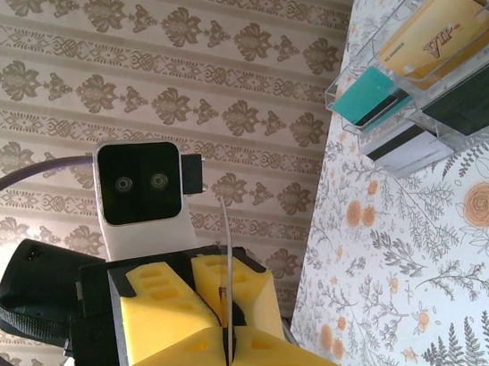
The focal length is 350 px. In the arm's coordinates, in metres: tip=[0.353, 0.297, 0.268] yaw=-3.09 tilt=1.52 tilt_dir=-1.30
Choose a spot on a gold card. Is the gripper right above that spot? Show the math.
Gold card: at (449, 29)
Spot straight below the gripper: right of the image
Error right in the image ≈ 0.068 m (measured in the arm's xy plane; from this camera angle, the point appears left of the landing spot)
Error up in the image ≈ 0.246 m
Image right, in the arm's axes = (cos(yaw), sin(yaw)) = (cos(-3.09), sin(-3.09)) = (-0.999, -0.052)
Image up, in the arm's axes = (-sin(yaw), cos(yaw)) = (0.052, -0.999)
Move = error right × image right + error up × image up = 0.068 × (-0.999, -0.052) + 0.246 × (0.052, -0.999) = (-0.055, -0.249) m
Goal = tip + move = (0.353, 0.297) + (-0.055, -0.249) = (0.298, 0.048) m
Length of the move = √((-0.055)² + (-0.249)²) = 0.255 m
Lined up (within 0.02 m)? 0.255 ≥ 0.02, so no
